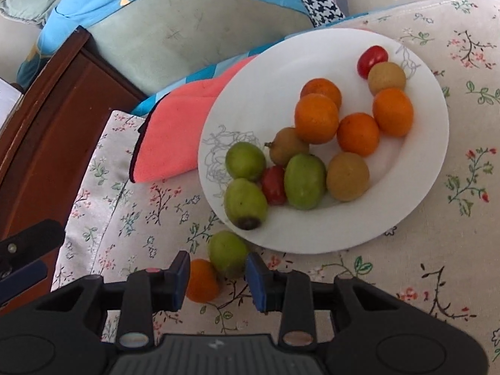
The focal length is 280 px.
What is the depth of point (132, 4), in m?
0.31
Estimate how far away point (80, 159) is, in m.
0.38
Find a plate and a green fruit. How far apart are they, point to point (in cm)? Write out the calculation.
Plate: at (421, 180), depth ≈ 12.9 cm
Green fruit: at (229, 253), depth ≈ 17.7 cm
Gap in the image plane ≈ 12.0 cm
Depth gap = 17.7 − 12.9 = 4.8 cm
Total distance = √(gap in the image plane² + depth gap²) = √(12.0² + 4.8²) = 12.9 cm
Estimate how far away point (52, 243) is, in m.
0.12
